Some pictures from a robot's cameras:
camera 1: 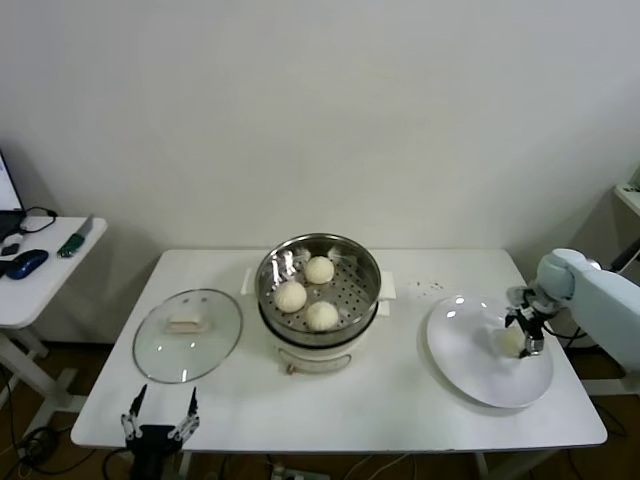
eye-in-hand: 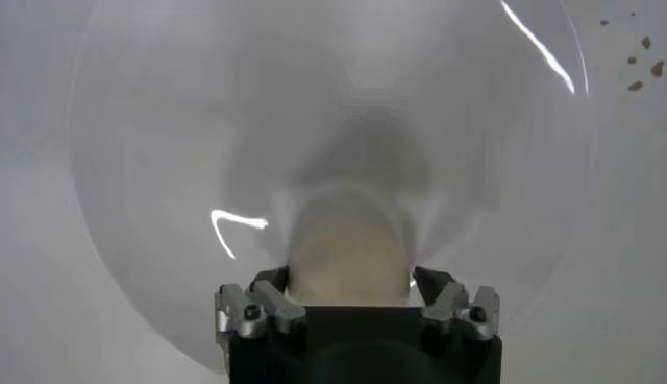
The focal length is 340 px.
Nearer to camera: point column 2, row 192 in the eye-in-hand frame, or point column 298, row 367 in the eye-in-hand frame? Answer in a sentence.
Between point column 2, row 192 in the eye-in-hand frame and point column 298, row 367 in the eye-in-hand frame, the one more in the foreground is point column 298, row 367 in the eye-in-hand frame.
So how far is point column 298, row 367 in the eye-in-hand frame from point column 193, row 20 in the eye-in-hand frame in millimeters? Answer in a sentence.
The direct distance between point column 298, row 367 in the eye-in-hand frame and point column 193, row 20 in the eye-in-hand frame works out to 199 millimetres.
